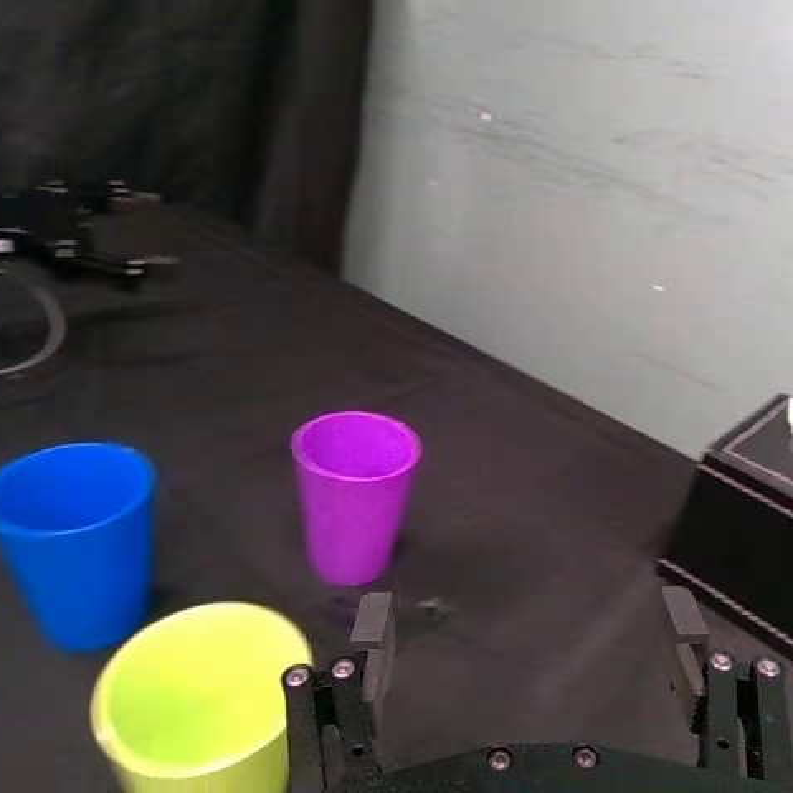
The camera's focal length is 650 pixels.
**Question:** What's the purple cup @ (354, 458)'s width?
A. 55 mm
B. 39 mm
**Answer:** A

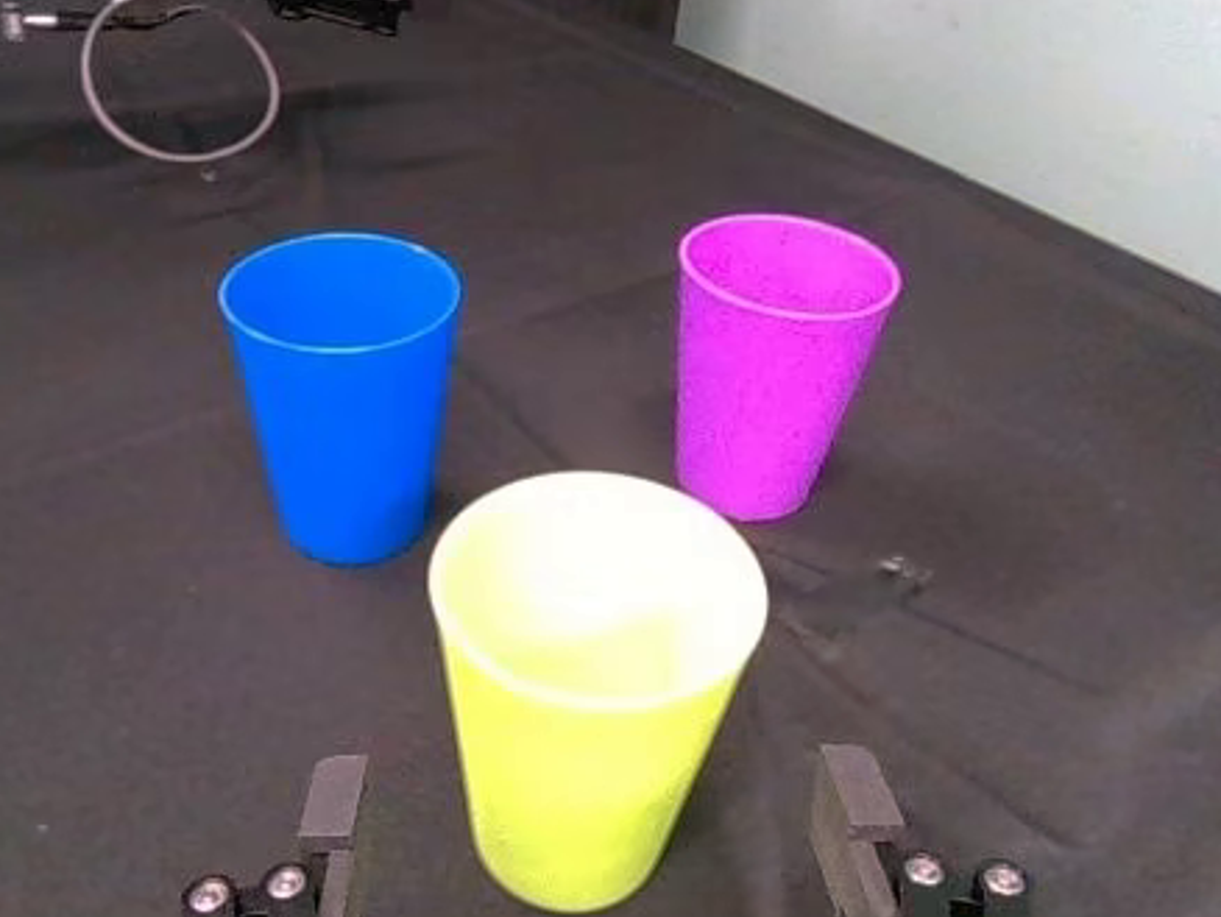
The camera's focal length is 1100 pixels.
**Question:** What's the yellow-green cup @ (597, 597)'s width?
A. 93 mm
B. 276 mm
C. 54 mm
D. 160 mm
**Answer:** C

